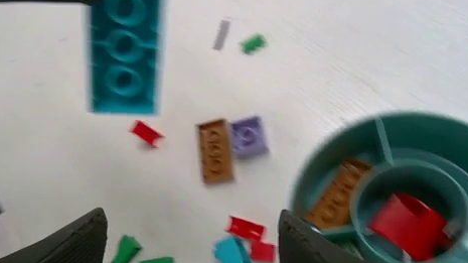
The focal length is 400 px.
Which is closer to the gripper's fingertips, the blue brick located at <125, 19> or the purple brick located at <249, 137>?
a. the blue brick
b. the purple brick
a
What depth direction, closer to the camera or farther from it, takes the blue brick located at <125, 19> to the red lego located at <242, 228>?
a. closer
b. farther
b
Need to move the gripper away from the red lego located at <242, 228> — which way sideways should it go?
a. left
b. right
a
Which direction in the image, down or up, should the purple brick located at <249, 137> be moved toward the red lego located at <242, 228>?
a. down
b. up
a
